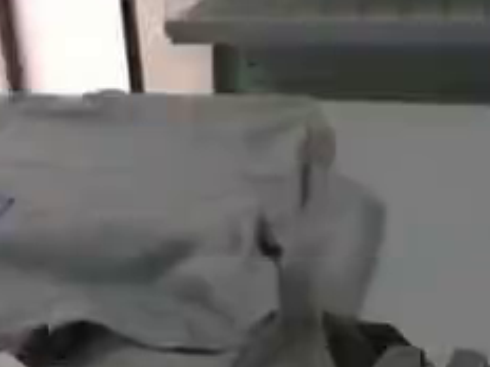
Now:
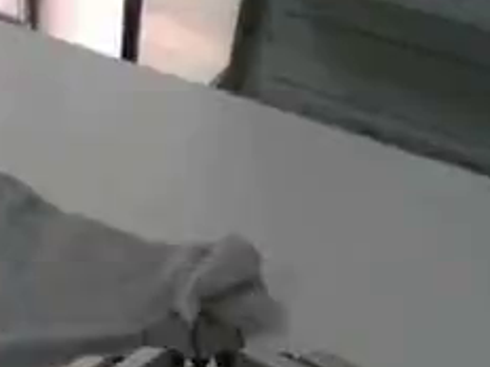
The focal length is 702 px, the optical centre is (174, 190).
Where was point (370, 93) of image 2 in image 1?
hidden
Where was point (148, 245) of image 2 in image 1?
[251, 161]
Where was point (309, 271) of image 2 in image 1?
[346, 153]
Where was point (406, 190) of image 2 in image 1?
[389, 111]
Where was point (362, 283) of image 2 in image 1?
[378, 152]
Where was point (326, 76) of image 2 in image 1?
hidden
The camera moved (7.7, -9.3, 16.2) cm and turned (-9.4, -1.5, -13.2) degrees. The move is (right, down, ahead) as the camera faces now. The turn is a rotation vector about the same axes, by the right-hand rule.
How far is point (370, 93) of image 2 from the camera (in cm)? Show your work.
Same point in image 1: hidden, so can't triangulate
Depth ≈ 123.6 cm
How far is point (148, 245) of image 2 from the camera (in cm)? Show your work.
Same point in image 1: (251, 161)
Lens distortion: small
Without the rotation = (251, 161) rotated by (9.4, 1.5, 13.2) degrees = (289, 66)
Parallax in y = 66 - 245 = -179 px
Pixels from centre = 66 - 190 = -124 px
Depth = (focal length · move down - pixels from centre · move ahead) / parallax = (702 · (-9.3) - (-124) · 16.2) / (-179) = (-6528.6 - (-2008.8)) / (-179) = -4519.8 / (-179) = 25.3 cm
